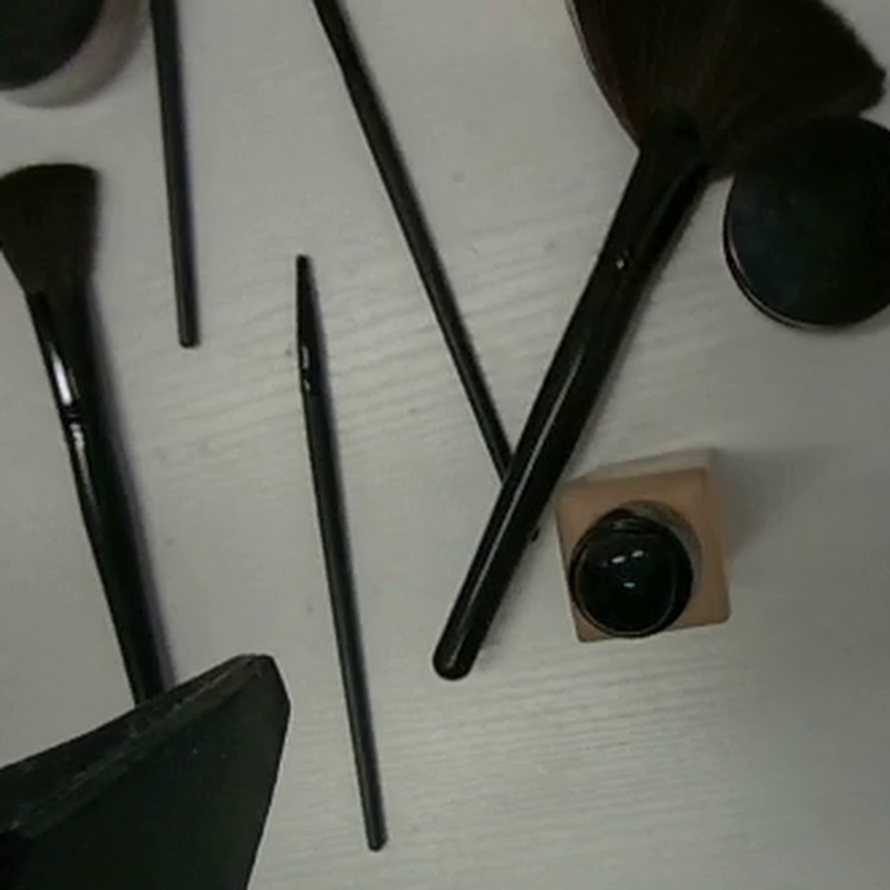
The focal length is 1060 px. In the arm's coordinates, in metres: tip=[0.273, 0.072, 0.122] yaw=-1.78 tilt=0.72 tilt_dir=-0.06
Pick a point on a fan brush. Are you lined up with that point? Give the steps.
Fan brush: pixel (713, 52)
Where the gripper would land if lowered straight down: (619, 620)
Gap right in the image: about 0.013 m
Gap up in the image: about 0.118 m
Image right, in the arm's axes = (cos(yaw), sin(yaw)) = (cos(-1.78), sin(-1.78)) = (-0.208, -0.978)
Image up, in the arm's axes = (-sin(yaw), cos(yaw)) = (0.978, -0.208)
Move = gap right * image right + gap up * image up = 0.013 * (-0.208, -0.978) + 0.118 * (0.978, -0.208) = (0.113, -0.037) m
New position = tip + move = (0.273, 0.072) + (0.113, -0.037) = (0.386, 0.035) m
Distance to move = sqrt(0.113^2 + (-0.037)^2) = 0.119 m
Lined up (within 0.02 m)? 0.119 >= 0.02, so no
